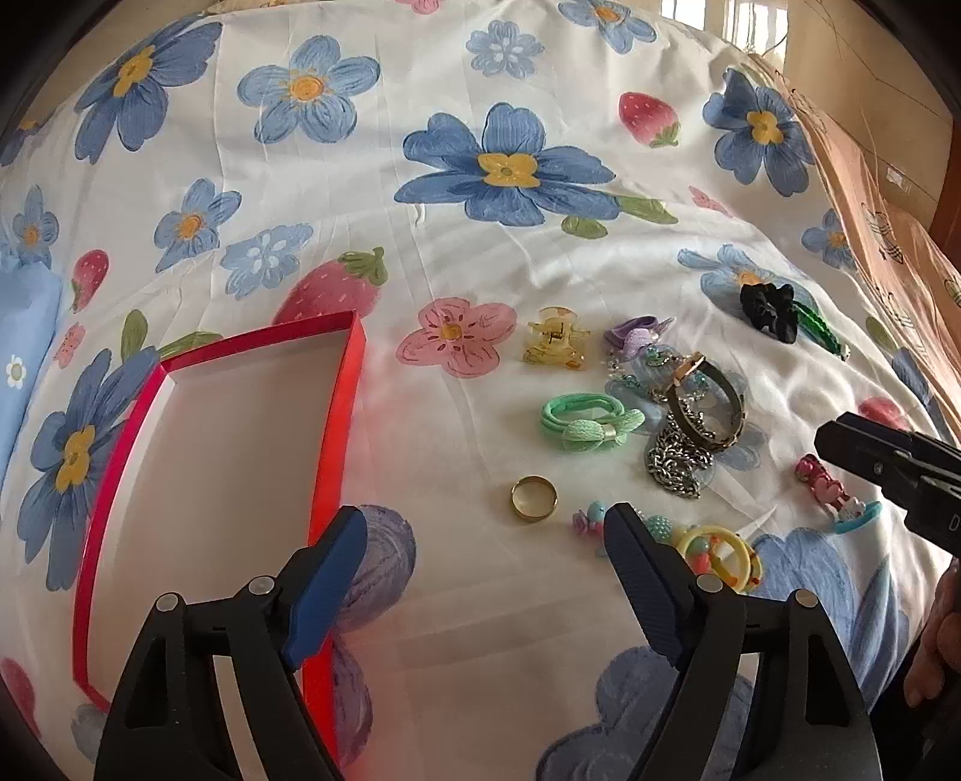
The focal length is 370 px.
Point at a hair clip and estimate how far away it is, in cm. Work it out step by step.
Location: (558, 340)
Opposite edges: (553, 365), (562, 307)
Size in the image = √((562 − 553)² + (365 − 307)²) = 59 px
Real size ≈ 3.7 cm
Depth = focal length × real size / size in the image = 370 × 3.7 / 59 = 23.2 cm
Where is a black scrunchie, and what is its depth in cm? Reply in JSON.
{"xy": [769, 307], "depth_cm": 24.1}
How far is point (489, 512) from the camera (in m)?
0.17
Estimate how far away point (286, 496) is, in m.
0.18
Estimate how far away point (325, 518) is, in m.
0.15
